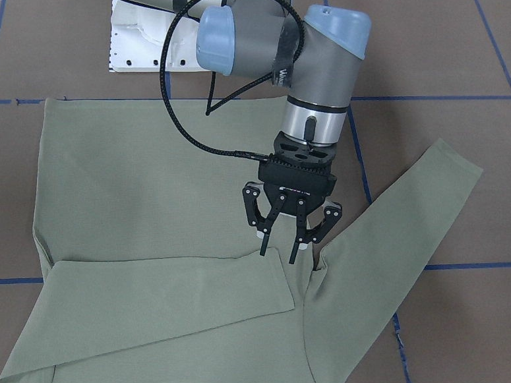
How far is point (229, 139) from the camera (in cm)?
95.9
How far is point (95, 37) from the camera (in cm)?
106.6
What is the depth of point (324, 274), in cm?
83.1
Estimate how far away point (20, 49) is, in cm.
103.2
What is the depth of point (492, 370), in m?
0.783
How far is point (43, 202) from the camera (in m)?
0.877
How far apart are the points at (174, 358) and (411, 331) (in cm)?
42.3
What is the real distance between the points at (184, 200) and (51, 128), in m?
0.323
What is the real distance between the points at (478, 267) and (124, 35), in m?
0.893
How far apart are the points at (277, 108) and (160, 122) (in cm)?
25.9
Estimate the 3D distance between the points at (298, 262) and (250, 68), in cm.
42.3
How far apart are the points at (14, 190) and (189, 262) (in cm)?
37.2
